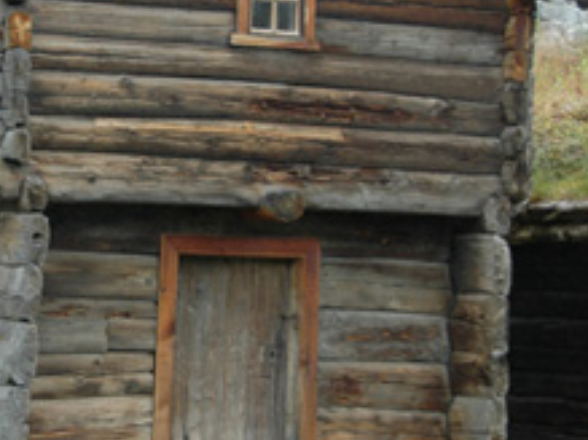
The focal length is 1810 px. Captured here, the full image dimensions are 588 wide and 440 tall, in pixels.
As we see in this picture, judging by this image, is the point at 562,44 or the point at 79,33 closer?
the point at 79,33

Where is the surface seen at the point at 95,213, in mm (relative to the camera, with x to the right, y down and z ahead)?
(-1395, -45, 12727)

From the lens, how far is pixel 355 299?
1361 cm

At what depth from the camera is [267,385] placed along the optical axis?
13332 millimetres

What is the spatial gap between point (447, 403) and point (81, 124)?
3747 millimetres

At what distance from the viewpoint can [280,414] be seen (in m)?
13.4

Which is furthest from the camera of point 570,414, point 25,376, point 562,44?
point 562,44

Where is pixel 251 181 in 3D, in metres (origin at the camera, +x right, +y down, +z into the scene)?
(-0.30, -0.27, 12.72)

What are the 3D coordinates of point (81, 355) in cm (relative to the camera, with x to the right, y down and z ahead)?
(-147, 95, 1260)

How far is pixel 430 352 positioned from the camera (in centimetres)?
1395

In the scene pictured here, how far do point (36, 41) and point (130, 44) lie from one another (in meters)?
0.68

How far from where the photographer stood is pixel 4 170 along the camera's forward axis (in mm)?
11860

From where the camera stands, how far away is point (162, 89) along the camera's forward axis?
12.5 metres

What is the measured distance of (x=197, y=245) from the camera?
1298cm

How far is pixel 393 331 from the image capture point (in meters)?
13.8

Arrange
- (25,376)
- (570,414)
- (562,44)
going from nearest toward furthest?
(25,376), (570,414), (562,44)

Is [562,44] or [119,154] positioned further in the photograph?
[562,44]

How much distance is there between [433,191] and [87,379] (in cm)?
291

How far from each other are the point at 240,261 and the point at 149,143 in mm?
1383

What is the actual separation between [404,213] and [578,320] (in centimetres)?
406

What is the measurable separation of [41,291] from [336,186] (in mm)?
2262

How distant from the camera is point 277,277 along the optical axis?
13439mm

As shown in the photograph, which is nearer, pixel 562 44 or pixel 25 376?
pixel 25 376
